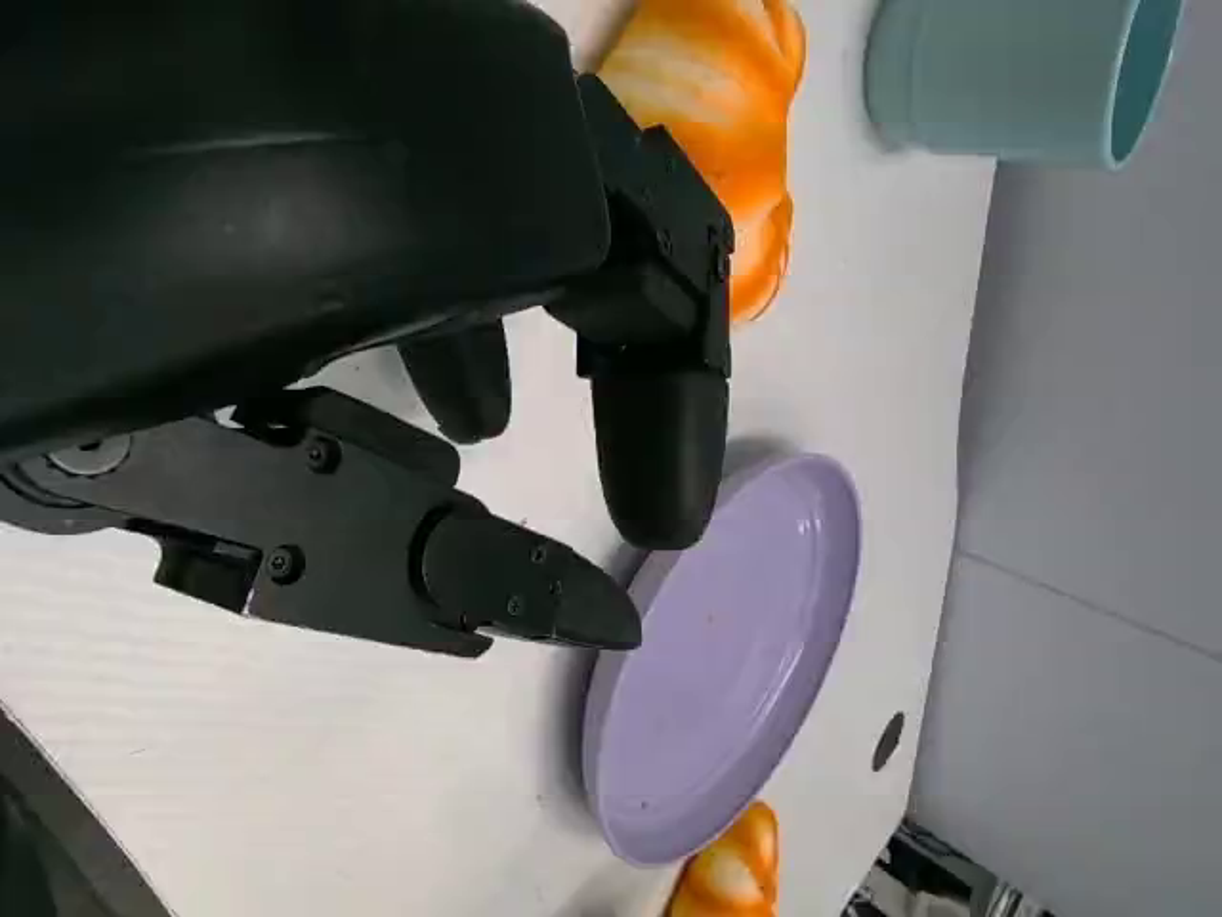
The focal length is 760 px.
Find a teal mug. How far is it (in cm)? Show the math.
Location: (1012, 79)
Endpoints: (863, 85), (1161, 85)
Span in the image = 1161 − 863 = 298 px
True span ≈ 11.0 cm
Depth = focal length × true span ÷ span in the image = 760 × 11.0 ÷ 298 = 28.1 cm
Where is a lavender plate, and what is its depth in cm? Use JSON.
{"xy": [736, 660], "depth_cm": 37.4}
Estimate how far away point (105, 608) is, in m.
0.16
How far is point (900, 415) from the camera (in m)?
0.44
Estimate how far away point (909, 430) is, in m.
0.46
